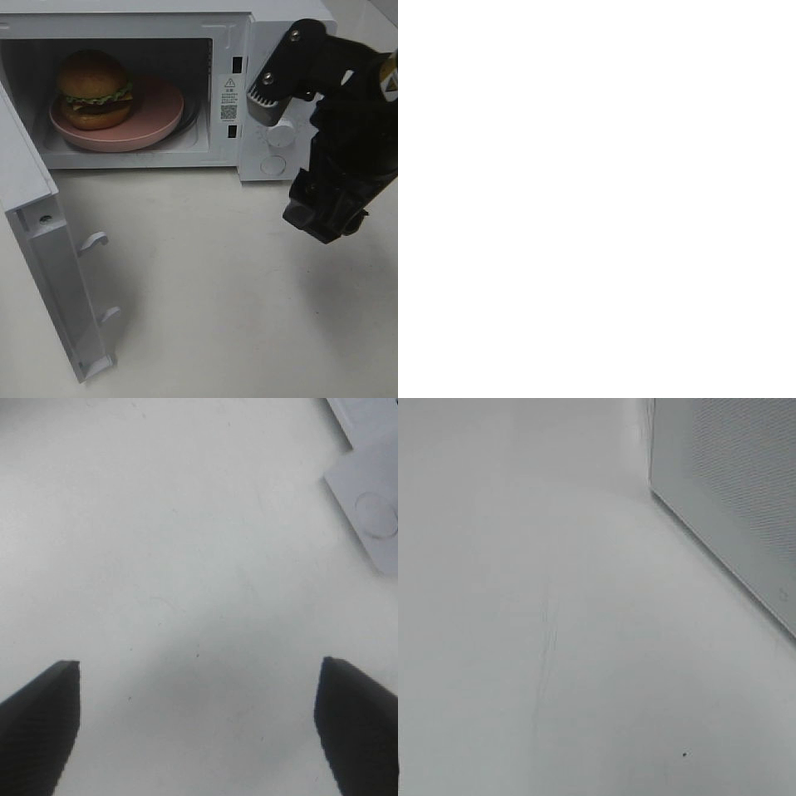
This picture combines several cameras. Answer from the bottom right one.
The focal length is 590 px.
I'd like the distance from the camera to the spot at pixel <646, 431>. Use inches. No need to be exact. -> 24
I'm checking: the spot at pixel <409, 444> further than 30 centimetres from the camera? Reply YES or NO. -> YES
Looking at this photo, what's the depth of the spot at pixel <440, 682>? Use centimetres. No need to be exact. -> 43
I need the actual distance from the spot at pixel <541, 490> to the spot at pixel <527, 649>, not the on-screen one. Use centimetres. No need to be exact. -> 18
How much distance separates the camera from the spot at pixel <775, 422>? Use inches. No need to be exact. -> 14
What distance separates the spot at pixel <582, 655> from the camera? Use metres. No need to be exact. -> 0.44
